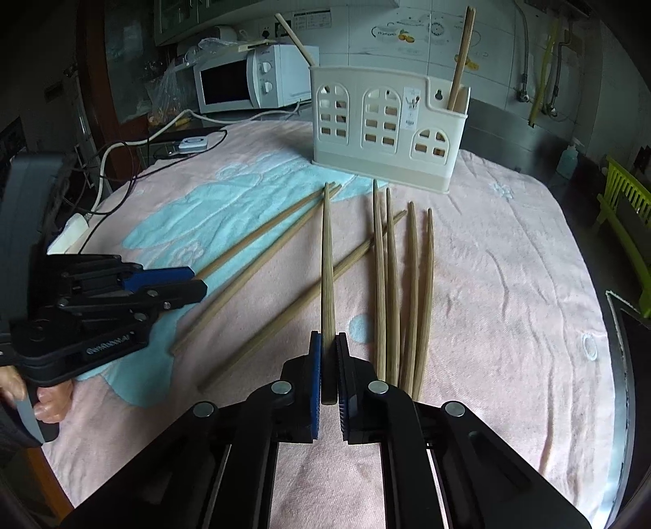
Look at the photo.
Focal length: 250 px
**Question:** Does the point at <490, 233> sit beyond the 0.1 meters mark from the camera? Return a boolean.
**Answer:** true

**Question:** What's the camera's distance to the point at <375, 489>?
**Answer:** 0.093 meters

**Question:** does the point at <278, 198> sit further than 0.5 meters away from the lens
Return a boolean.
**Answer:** false

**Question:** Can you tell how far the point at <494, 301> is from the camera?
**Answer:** 0.169 meters

